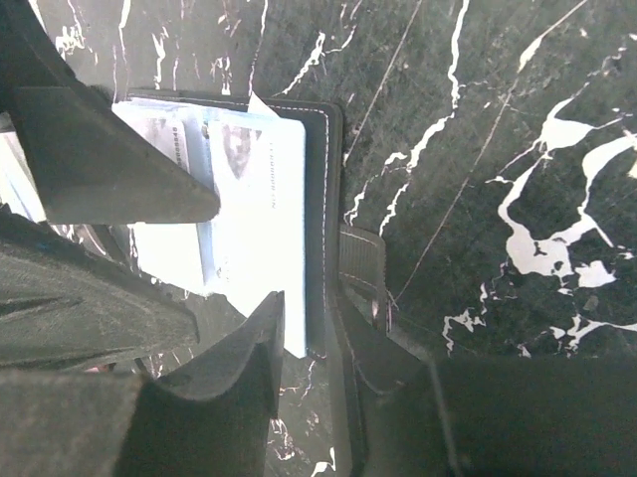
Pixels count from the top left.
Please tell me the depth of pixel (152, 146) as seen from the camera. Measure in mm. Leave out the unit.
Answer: 184
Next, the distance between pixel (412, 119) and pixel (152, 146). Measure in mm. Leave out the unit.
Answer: 115
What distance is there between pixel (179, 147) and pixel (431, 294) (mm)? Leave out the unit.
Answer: 125
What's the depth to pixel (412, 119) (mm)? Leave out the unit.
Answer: 123
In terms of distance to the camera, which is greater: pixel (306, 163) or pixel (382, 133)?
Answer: pixel (306, 163)
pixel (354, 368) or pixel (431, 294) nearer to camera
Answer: pixel (354, 368)
